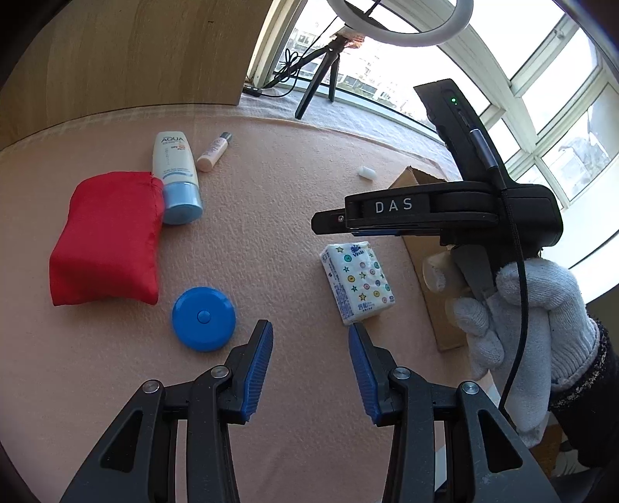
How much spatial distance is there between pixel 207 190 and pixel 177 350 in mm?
166

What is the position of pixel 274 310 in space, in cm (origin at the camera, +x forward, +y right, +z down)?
(20.2, -3.1, 4.1)

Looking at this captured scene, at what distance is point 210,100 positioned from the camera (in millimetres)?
309

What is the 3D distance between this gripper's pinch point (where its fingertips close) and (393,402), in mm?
72

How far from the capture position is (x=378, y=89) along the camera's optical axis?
553 mm

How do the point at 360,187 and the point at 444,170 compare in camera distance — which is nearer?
the point at 360,187

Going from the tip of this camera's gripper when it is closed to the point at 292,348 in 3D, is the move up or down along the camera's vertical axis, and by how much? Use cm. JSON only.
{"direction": "down", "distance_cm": 3.7}

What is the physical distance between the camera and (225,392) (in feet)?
0.24

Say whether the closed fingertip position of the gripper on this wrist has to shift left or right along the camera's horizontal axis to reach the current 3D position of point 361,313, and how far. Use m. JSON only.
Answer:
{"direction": "right", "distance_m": 0.046}

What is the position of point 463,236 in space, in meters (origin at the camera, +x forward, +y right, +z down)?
(0.119, 0.090, -0.016)

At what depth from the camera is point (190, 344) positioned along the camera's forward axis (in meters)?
0.15

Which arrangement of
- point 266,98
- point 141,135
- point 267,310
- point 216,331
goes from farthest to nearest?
point 266,98 → point 141,135 → point 267,310 → point 216,331

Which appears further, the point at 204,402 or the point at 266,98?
the point at 266,98

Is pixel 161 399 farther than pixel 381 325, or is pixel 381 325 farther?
pixel 381 325

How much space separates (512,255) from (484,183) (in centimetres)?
4.3

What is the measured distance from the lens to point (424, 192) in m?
0.10

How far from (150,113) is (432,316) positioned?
509 millimetres

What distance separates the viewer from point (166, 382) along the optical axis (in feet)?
0.45

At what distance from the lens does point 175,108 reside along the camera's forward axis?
28.0 centimetres

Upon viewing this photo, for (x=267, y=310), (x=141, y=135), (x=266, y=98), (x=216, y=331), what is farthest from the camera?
(x=266, y=98)

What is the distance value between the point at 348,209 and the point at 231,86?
1.163 feet

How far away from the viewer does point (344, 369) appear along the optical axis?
20.1 cm

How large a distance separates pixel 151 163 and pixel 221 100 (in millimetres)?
193

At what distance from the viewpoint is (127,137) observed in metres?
0.22

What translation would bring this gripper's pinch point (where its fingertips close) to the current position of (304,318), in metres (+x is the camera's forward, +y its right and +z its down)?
(0.079, -0.005, 0.015)

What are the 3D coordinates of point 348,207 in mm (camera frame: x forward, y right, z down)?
(134, 22, -33)

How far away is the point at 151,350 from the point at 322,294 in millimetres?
162
